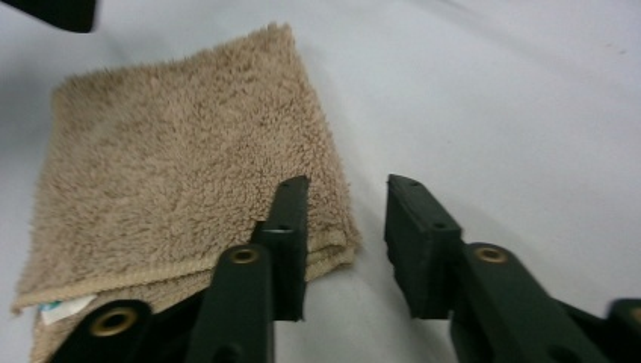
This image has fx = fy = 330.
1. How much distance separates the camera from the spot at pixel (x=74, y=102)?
About 17.6 cm.
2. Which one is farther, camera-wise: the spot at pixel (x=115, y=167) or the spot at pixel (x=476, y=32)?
That's the spot at pixel (x=476, y=32).
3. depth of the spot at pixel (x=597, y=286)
I'd estimate 10.5 cm.
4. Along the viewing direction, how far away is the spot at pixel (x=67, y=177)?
It's 14.1 cm away.
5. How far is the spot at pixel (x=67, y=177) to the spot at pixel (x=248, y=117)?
That's roughly 8.2 cm.
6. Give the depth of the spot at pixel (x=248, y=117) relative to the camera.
Roughly 15.2 cm from the viewpoint.
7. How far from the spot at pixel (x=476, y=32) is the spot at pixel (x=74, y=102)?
Just about 21.8 cm.
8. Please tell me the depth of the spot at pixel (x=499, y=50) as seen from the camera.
The camera is 16.3 cm from the spot at pixel (x=499, y=50).
